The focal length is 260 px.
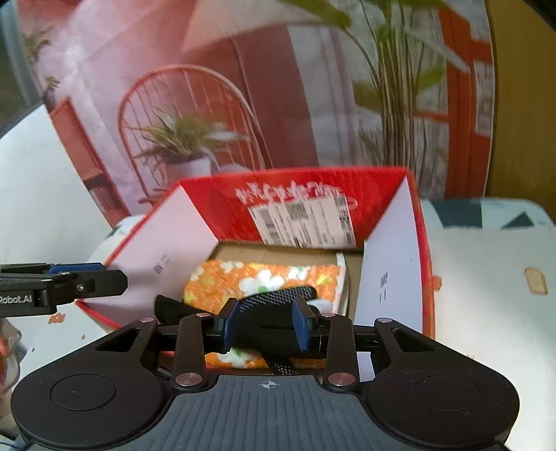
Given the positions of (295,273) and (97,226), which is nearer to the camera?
(295,273)

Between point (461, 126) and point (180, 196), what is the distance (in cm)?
53.2

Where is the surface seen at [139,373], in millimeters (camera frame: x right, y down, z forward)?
(-32, 33, 53)

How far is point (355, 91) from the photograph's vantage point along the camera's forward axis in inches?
15.99

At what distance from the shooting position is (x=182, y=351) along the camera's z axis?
67 millimetres

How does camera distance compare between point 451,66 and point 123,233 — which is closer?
point 451,66

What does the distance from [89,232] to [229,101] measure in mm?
973

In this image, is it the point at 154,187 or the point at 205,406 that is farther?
the point at 154,187

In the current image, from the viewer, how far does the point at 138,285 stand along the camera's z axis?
286 mm

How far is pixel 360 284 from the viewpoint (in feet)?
0.916

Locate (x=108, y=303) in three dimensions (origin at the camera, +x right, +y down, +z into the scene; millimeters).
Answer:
(-170, 65, 235)

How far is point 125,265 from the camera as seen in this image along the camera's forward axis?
27.4 centimetres

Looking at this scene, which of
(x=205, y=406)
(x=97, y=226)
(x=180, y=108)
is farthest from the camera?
(x=97, y=226)

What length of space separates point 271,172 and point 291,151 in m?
0.269

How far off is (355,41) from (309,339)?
482 mm

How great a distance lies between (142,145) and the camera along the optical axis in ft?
2.042

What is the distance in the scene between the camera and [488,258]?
26.3 centimetres

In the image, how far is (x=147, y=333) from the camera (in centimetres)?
7.4

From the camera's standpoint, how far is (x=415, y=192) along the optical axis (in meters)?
0.211

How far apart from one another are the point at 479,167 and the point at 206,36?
626 mm

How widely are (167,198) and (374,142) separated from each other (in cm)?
40.2

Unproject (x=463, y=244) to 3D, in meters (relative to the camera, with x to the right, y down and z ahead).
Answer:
(0.283, 0.002, 0.296)

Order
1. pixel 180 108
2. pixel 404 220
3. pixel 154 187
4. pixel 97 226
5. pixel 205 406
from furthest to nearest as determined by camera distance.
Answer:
pixel 97 226, pixel 154 187, pixel 180 108, pixel 404 220, pixel 205 406
